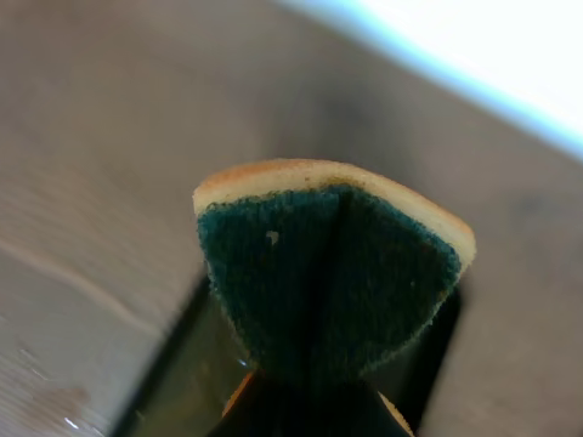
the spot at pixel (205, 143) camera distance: 13.4 inches
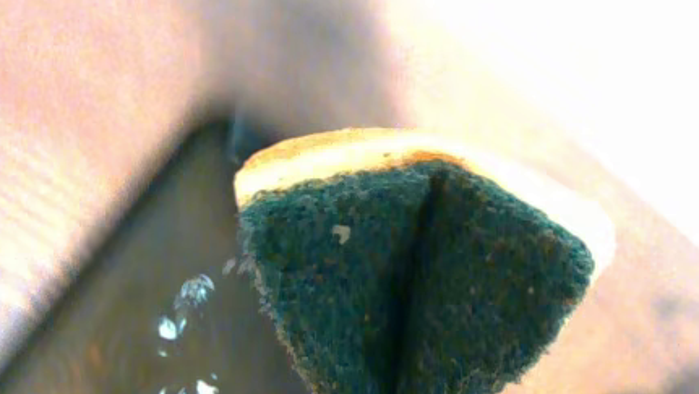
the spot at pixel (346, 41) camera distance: 16.1 inches
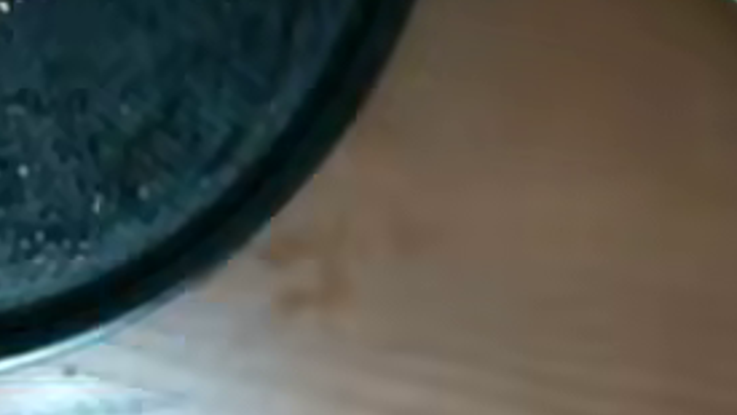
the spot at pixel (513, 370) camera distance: 11.5 inches
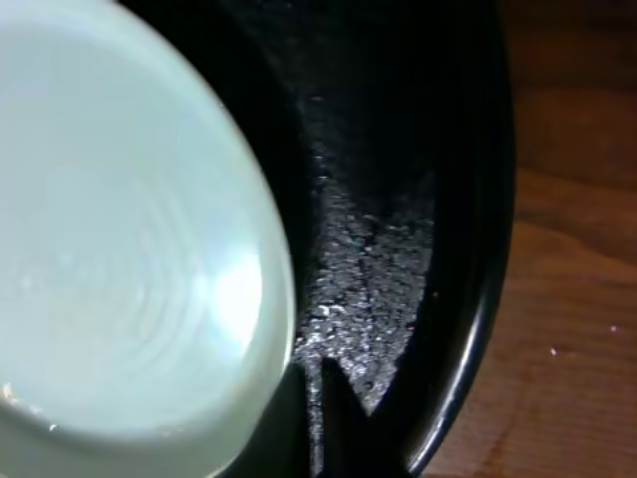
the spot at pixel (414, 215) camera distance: 4.8 inches
